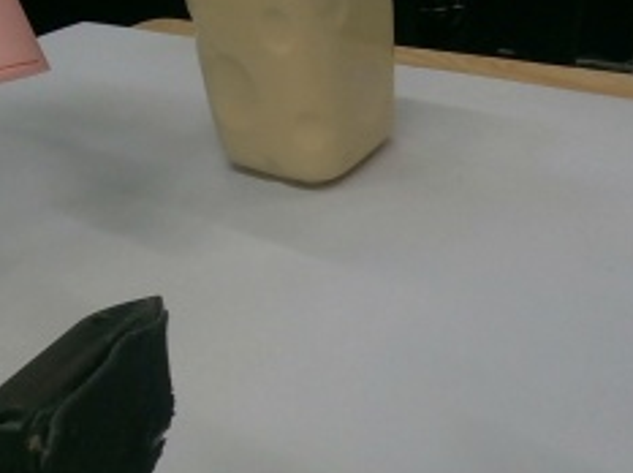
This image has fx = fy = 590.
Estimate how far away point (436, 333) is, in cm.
22.7
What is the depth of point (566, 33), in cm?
155.8
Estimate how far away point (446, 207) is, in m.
0.29
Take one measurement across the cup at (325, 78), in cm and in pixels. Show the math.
Real size ≈ 9.8 cm
Edge pixels: (205, 78), (392, 78)
Size in the image = 392 - 205 = 187 px
